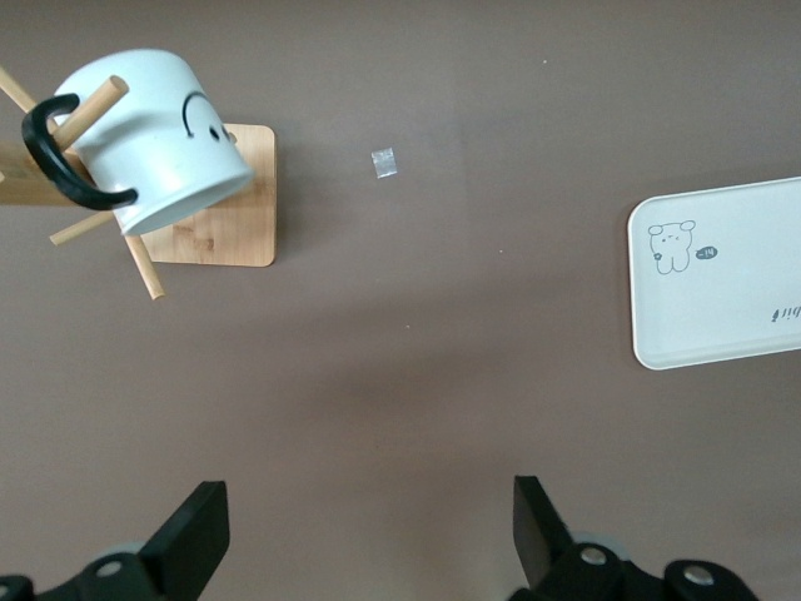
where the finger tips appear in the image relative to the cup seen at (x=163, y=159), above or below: below
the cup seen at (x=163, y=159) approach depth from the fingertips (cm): 12.0
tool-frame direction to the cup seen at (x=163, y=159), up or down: up
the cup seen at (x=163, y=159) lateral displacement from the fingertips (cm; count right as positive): -12.6
